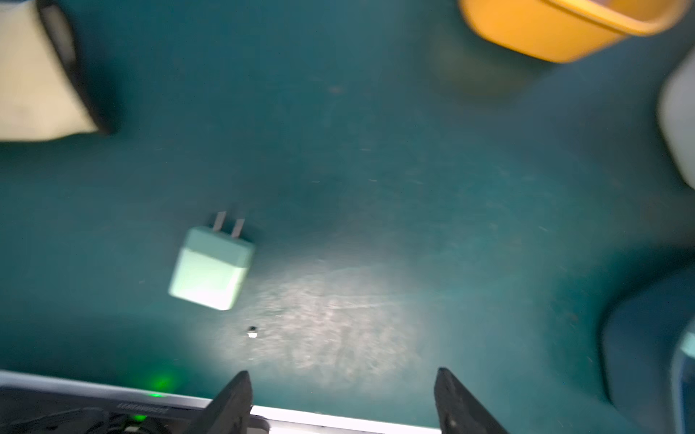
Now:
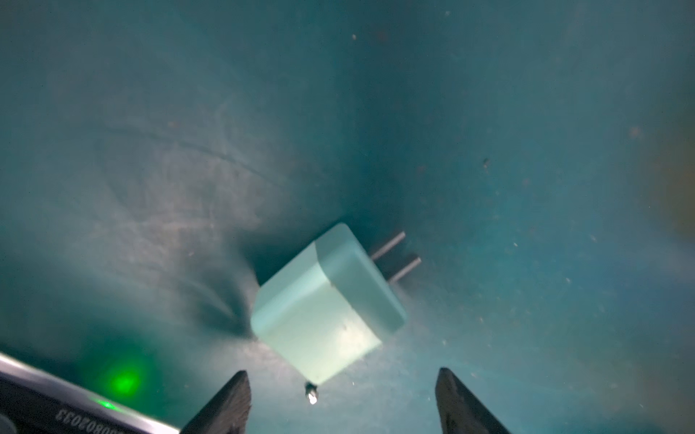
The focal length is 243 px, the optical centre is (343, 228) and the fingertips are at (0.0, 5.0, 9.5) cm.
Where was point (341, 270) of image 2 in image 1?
[194, 243]
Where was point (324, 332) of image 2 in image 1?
[206, 276]
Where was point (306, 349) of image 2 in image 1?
[204, 289]
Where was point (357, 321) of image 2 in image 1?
[219, 262]
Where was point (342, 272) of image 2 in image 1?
[195, 244]
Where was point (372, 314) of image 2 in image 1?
[226, 255]
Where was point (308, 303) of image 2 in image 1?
[188, 265]
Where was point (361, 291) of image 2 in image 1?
[209, 246]
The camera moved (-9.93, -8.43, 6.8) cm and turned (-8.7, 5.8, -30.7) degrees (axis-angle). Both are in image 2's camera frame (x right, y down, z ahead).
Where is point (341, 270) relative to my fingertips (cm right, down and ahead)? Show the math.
Same point in image 1: (194, 243)
Lens distortion: small
Without the rotation = (194, 243) rotated by (8.7, -5.8, 30.7) degrees = (179, 114)
Disparity in x = 179 - 341 = -162 px
Pixels from centre = 179 - 343 = -164 px
Depth = (focal length × move right - pixels from centre × move ahead) / disparity = (243 × (-9.93) - (-164) × 6.8) / (-162) = (-2412.99 - (-1115.2)) / (-162) = -1297.79 / (-162) = 8.0 cm
Right of the camera = (x - centre x) × depth / focal length = (341 - 343) × 8.0 / 243 = -0.1 cm
Down from the camera = (y - centre y) × depth / focal length = (270 - 228) × 8.0 / 243 = 1.4 cm
Offset = (right, down, depth) - fingertips = (-0.1, 1.4, 8.0) - (0.0, 5.0, 9.5) = (-0.1, -3.6, -1.5) cm
Between the fingers? no
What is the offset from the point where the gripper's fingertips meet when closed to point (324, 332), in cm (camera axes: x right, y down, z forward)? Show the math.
Same point in image 1: (206, 276)
Lens distortion: small
Without the rotation = (206, 276) rotated by (8.7, -5.8, 30.7) degrees = (176, 154)
Disparity in y = 154 - 332 = -178 px
Pixels from centre = 154 - 228 = -74 px
Depth = (focal length × move down - pixels from centre × move ahead) / disparity = (243 × (-8.43) - (-74) × 6.8) / (-178) = (-2048.49 - (-503.2)) / (-178) = -1545.29 / (-178) = 8.7 cm
Right of the camera ≈ -0.7 cm
Down from the camera ≈ 3.5 cm
Offset = (right, down, depth) - fingertips = (-0.7, 3.5, 8.7) - (0.0, 5.0, 9.5) = (-0.7, -1.5, -0.8) cm
Between the fingers? maybe
